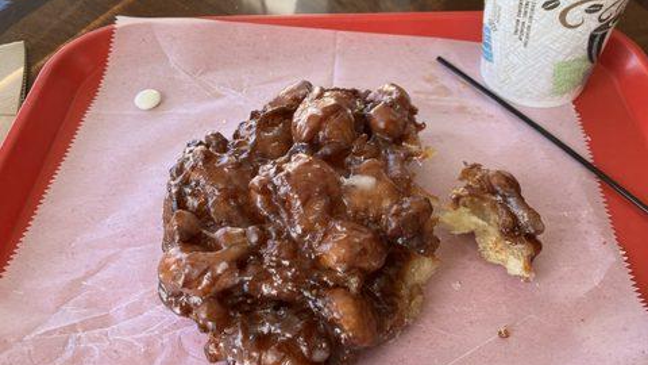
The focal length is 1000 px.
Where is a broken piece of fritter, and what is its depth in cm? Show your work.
Pixel: (496, 219)
Endpoints: (461, 172), (532, 276)
Apparent size = √((532 − 461)² + (276 − 172)²) = 126 px
Actual size ≈ 5.7 cm
Depth = focal length × actual size ÷ apparent size = 1000 × 5.7 ÷ 126 = 45.2 cm
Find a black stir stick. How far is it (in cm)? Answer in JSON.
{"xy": [581, 161], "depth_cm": 49.4}
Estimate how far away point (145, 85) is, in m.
0.533
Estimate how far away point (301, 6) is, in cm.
58.8
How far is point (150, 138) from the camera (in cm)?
50.9
